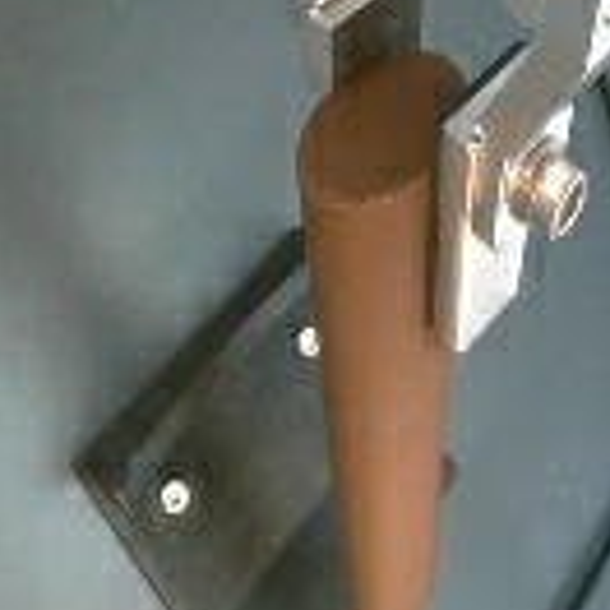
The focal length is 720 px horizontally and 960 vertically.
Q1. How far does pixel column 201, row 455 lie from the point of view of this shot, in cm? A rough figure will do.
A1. About 29 centimetres.

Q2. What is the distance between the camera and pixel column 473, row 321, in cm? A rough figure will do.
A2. About 13 centimetres.

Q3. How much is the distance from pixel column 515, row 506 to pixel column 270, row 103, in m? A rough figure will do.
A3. About 0.20 metres.

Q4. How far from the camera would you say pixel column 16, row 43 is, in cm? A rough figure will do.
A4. About 28 centimetres.

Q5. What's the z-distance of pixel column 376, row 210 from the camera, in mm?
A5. About 121 millimetres.

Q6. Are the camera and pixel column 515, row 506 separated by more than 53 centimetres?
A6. No.

